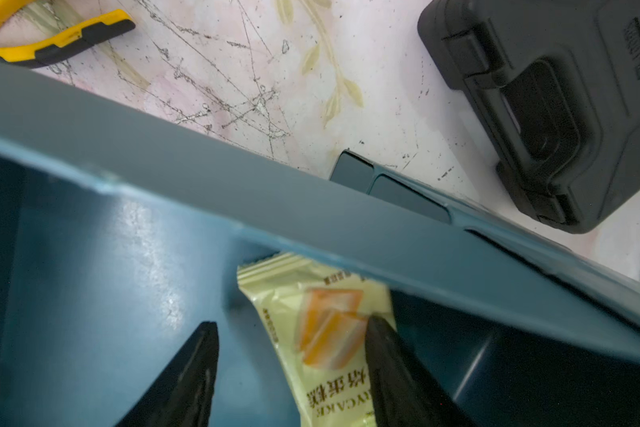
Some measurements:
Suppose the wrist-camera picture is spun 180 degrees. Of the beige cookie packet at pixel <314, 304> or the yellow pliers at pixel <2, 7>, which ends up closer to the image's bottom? The yellow pliers.
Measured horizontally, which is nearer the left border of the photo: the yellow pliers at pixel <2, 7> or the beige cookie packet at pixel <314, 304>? The yellow pliers.
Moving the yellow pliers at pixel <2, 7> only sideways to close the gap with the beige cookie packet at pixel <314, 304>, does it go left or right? Right.
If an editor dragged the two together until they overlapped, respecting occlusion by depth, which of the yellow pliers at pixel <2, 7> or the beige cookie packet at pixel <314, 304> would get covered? The yellow pliers.
